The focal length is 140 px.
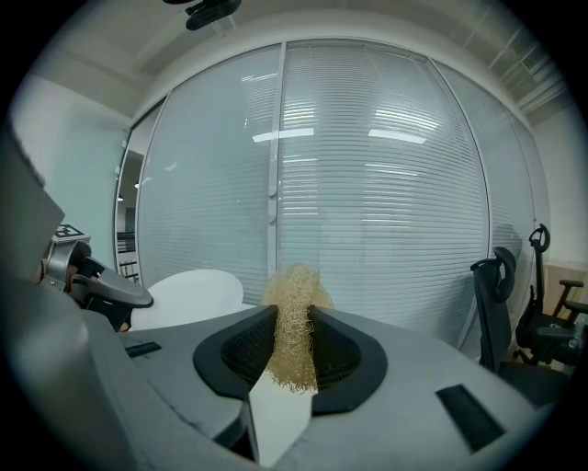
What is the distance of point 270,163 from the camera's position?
1.599 ft

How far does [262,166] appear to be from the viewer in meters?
0.506

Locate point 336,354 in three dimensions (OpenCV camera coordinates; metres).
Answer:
(0.024, 0.070, 0.064)

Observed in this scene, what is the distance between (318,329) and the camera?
0.087 m

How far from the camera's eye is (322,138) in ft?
1.510

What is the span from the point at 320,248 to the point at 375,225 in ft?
0.694

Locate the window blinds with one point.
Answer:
(386, 184)

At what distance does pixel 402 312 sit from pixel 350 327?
23.56 inches

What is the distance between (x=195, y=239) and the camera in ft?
1.866

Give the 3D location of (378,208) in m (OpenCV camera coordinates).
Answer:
(0.292, -0.091, 0.439)

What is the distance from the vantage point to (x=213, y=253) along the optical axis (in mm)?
554

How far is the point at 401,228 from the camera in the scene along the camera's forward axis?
0.427 metres

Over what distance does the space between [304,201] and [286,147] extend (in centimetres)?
22.9

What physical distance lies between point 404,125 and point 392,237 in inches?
18.85

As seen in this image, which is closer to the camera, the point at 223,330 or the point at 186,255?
the point at 223,330

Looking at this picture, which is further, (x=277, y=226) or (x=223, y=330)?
(x=277, y=226)

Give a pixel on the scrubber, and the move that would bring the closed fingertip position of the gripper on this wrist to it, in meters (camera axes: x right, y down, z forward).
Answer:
(292, 336), offset (0.004, 0.026, -0.013)

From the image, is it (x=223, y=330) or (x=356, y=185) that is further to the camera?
(x=356, y=185)

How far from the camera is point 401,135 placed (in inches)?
15.85
